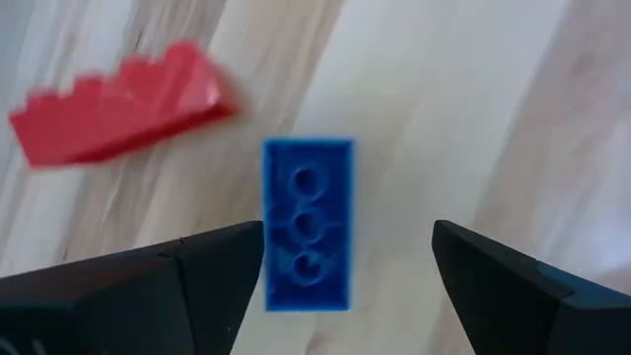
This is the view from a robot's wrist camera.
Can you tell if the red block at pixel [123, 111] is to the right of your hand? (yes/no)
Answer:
No
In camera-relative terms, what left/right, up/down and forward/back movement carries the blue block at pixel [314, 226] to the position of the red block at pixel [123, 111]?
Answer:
Left 6.5 centimetres; up 4.0 centimetres; back 0.6 centimetres
